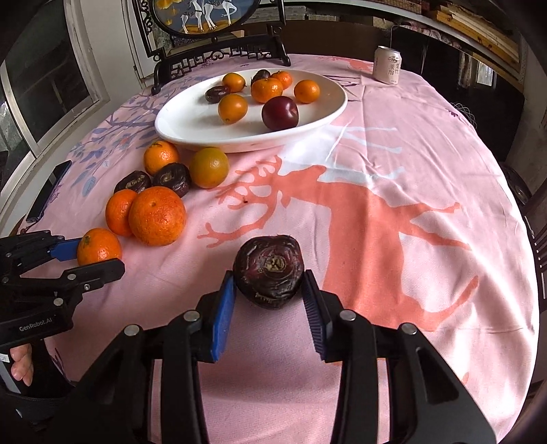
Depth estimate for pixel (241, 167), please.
197 millimetres.
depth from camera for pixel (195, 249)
150 millimetres.
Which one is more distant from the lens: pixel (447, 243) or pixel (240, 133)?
Pixel (240, 133).
